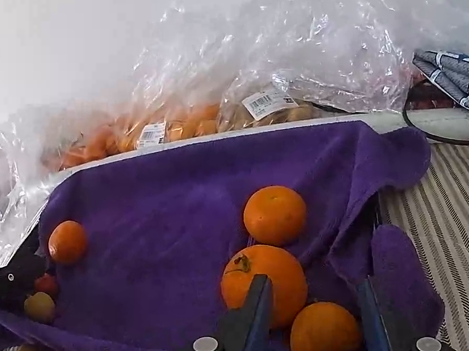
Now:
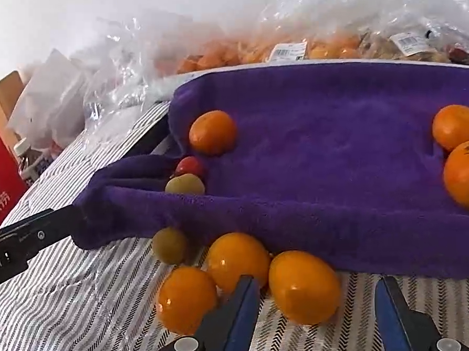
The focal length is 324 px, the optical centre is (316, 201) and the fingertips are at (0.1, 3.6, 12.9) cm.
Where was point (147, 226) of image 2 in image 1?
[22, 339]
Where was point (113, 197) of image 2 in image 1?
out of view
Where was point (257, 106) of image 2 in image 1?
[110, 206]
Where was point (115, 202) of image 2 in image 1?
out of view
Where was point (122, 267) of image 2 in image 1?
out of view
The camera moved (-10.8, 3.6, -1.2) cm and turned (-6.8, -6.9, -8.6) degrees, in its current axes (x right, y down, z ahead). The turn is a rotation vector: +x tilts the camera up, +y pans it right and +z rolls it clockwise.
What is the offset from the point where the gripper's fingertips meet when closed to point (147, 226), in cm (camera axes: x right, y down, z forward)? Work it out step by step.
Match in image 1: (22, 339)
Lens distortion: too large to triangulate
Depth ≈ 20.1 cm
Right of the camera ≈ -11.6 cm
Down from the camera ≈ 1.7 cm
Offset = (right, down, depth) - fingertips = (-11.6, 1.7, 20.1) - (0.1, 3.6, 12.9) = (-11.7, -1.9, 7.2) cm
Between the fingers? no
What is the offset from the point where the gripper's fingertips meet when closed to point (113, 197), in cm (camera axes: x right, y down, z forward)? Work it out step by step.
Match in image 1: out of view, so can't triangulate
Depth ≈ 19.7 cm
Right of the camera ≈ -14.4 cm
Down from the camera ≈ -0.3 cm
Offset = (right, down, depth) - fingertips = (-14.4, -0.3, 19.7) - (0.1, 3.6, 12.9) = (-14.5, -3.9, 6.8) cm
Between the fingers? no
